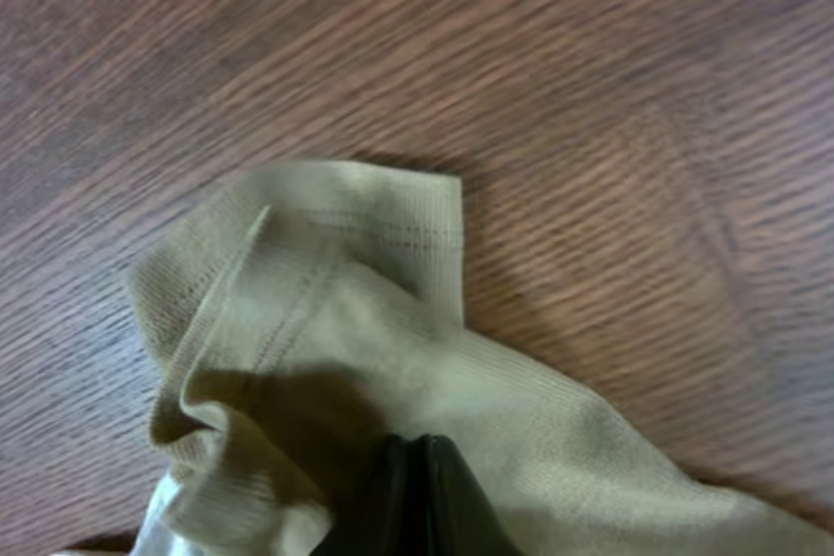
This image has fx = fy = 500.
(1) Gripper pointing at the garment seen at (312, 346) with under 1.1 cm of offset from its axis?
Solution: no
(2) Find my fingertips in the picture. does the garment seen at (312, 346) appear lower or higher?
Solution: higher
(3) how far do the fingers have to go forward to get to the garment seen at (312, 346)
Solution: 1.7 cm
